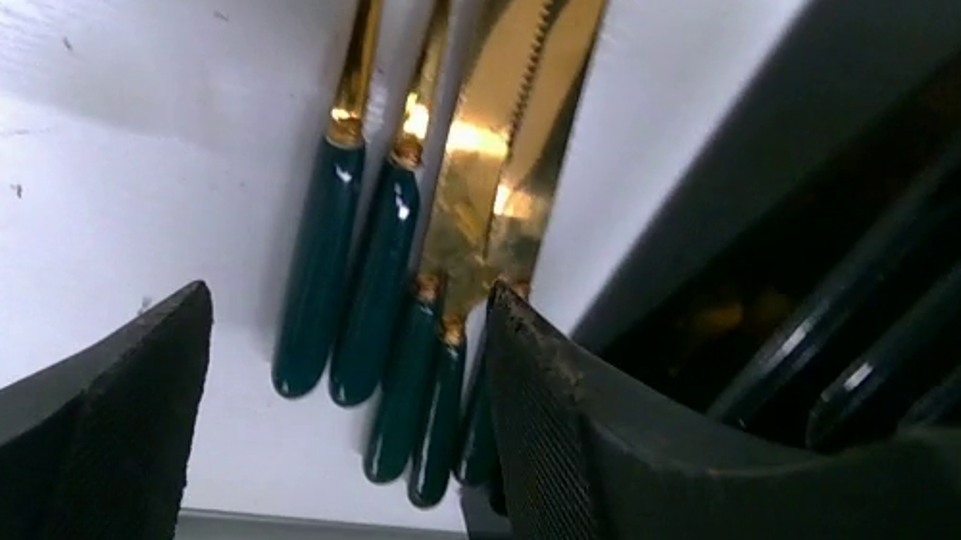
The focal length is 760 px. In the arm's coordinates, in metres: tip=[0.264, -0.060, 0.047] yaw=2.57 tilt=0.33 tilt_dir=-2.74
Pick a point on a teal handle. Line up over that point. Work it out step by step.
Teal handle: at (321, 250)
Spot straight below the gripper: (324, 206)
Offset right in the picture ~ 0.000 m
Offset up in the picture ~ -0.012 m
Picture right, in the arm's axes = (cos(yaw), sin(yaw)) = (cos(2.57), sin(2.57)) = (-0.841, 0.541)
Picture up, in the arm's axes = (-sin(yaw), cos(yaw)) = (-0.541, -0.841)
Move = offset right * picture right + offset up * picture up = 0.000 * (-0.841, 0.541) + (-0.012) * (-0.541, -0.841) = (0.006, 0.010) m
Goal = tip + move = (0.264, -0.060) + (0.006, 0.010) = (0.270, -0.050) m
Length of the move = sqrt(0.006**2 + 0.010**2) = 0.012 m
Already lined up (within 0.02 m)? 0.012 < 0.02, so yes
